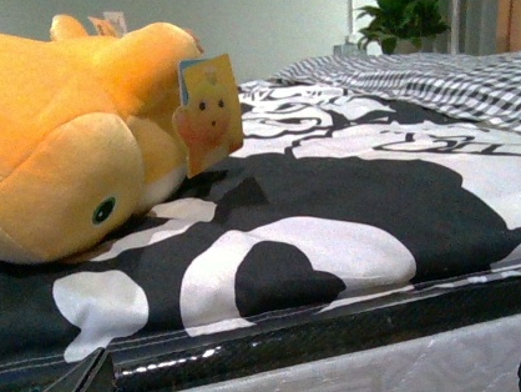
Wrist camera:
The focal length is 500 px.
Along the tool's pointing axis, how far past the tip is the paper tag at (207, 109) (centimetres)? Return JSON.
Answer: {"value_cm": 25.8}
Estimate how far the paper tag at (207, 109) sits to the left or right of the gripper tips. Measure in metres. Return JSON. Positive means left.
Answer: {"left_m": 0.051}
